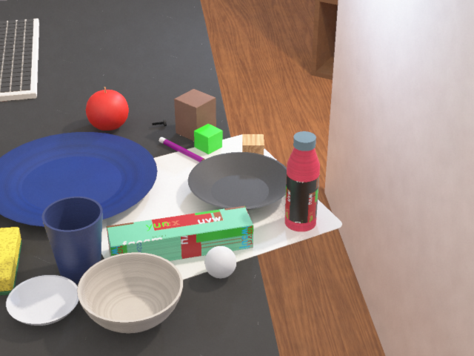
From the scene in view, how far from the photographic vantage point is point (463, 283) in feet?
4.241

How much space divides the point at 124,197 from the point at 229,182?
0.533 feet

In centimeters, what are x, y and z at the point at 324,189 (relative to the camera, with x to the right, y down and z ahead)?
(25.5, 3.3, 233.4)

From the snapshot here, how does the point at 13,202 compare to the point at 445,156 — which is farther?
the point at 445,156

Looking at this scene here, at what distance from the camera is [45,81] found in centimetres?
153.6

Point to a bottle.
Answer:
(302,184)

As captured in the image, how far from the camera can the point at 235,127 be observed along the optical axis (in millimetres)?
2634

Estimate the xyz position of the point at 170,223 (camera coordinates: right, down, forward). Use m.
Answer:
(-0.090, 0.062, 1.087)

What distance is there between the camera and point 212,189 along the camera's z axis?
48.01 inches

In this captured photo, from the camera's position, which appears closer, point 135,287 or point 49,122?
point 135,287

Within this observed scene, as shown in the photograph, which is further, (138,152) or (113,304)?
(138,152)

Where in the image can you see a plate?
[74,173]

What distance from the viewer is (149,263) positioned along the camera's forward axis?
1.023 meters

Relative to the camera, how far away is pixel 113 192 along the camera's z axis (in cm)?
121.3

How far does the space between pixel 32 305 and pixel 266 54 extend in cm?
222.9

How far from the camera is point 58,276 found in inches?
40.48

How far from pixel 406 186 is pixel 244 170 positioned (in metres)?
0.433

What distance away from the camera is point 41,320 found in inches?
38.72

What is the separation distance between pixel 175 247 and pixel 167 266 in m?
0.066
